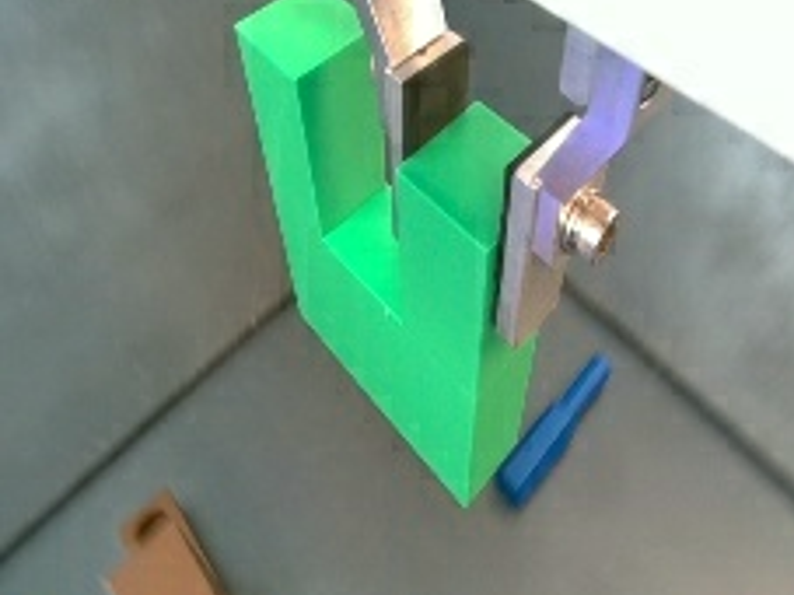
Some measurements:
Prompt: Sanity check: how long is the blue pen seen at (x=550, y=439) really?
Response: 4.1 inches

